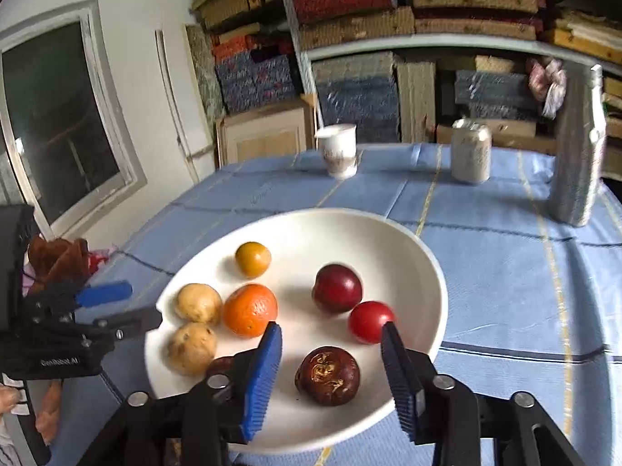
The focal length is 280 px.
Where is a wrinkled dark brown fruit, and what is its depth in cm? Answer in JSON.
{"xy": [327, 376], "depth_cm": 16.0}
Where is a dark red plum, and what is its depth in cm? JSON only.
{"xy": [337, 288], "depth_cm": 21.0}
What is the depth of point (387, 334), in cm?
10.7
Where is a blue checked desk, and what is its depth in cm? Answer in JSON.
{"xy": [535, 290], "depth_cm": 20.9}
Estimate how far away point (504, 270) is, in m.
0.238
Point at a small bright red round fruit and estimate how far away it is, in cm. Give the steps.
Pixel: (370, 321)
Edges: (357, 339), (382, 302)
Span in the image = √((382 - 357)² + (339 - 302)²) = 45 px
Physical span ≈ 3.1 cm
Distance = focal length × physical span / span in the image = 280 × 3.1 / 45 = 19.3 cm
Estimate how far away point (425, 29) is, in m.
0.828
